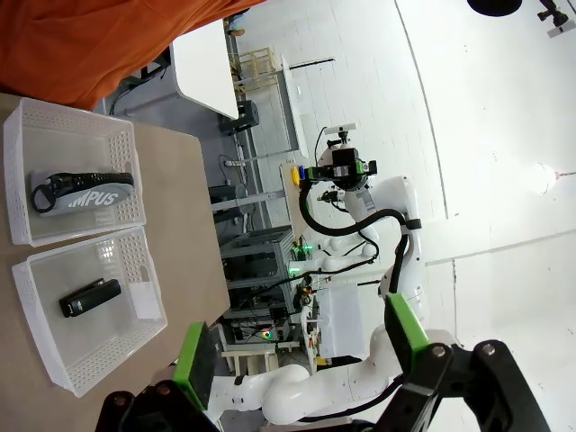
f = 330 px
Give me the range from the camera to point x=39, y=203. No need to be exact.
Roughly 0.4 metres from the viewpoint.
Give me the range from the camera to point x=262, y=58. No need to be exact.
Roughly 4.2 metres from the viewpoint.
Give me the range from the camera to point x=231, y=247. No need to be exact.
Roughly 2.7 metres from the viewpoint.
